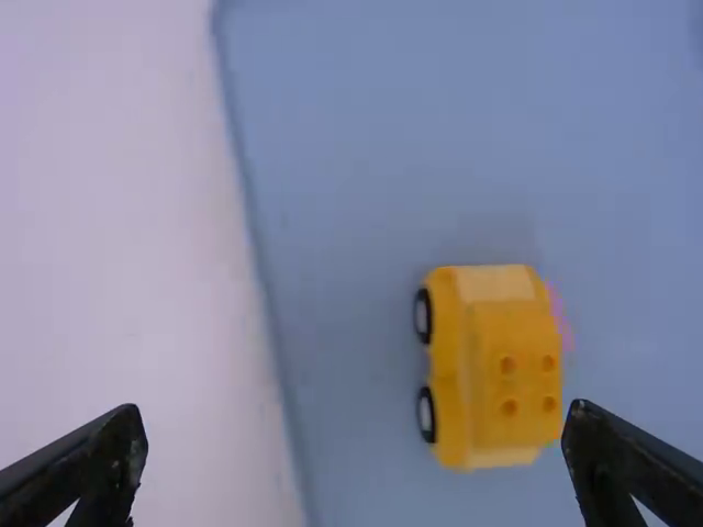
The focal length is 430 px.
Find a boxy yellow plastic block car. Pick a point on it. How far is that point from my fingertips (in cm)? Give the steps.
Where the fingertips would meet: pixel (356, 426), depth ~ 9.5 cm
Boxy yellow plastic block car: pixel (489, 403), depth ~ 17.3 cm
Ahead = object depth - fingertip depth = 17.3 - 9.5 = 7.8 cm
Right of the fingertips ~ 5.4 cm
Down from the fingertips ~ 2.0 cm
Total distance = sqrt(ahead**2 + right**2 + down**2) = sqrt(7.8**2 + 5.4**2 + 2.0**2) = 9.7 cm
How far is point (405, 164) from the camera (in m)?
0.232
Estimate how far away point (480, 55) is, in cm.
23.8
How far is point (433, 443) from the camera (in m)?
0.210
